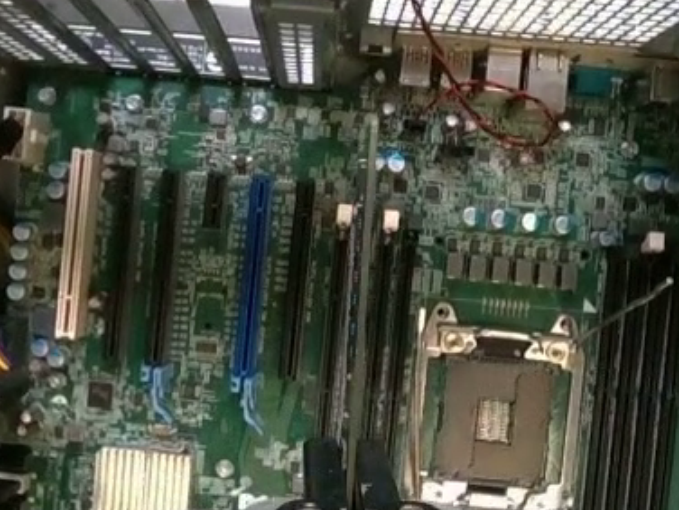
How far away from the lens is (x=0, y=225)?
31.4 cm

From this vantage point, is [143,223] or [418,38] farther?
[143,223]

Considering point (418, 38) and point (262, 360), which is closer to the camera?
point (418, 38)

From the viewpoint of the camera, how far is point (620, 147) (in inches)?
13.21

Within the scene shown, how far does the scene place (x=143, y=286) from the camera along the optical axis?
0.33 metres

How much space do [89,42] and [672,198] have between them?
0.872 ft

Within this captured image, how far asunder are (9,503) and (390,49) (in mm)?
267

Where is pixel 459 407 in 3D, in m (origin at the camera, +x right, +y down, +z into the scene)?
(0.054, 0.070, 0.330)

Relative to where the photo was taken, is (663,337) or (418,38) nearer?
(418,38)

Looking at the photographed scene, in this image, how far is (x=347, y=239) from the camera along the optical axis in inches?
12.90

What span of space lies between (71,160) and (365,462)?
0.24m

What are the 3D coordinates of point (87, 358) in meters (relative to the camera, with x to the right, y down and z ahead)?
(-0.119, 0.049, 0.326)

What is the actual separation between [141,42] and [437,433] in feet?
0.70

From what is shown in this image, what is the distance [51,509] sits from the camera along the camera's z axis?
0.33 m

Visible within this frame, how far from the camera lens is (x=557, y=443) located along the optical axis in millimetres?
332

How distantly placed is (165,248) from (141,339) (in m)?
0.04

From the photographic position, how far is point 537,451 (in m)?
0.33

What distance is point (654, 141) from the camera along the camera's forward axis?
33.6 centimetres

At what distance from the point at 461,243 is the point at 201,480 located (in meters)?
0.16

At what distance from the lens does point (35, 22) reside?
0.835ft

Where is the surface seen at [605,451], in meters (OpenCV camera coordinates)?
(0.121, 0.090, 0.334)
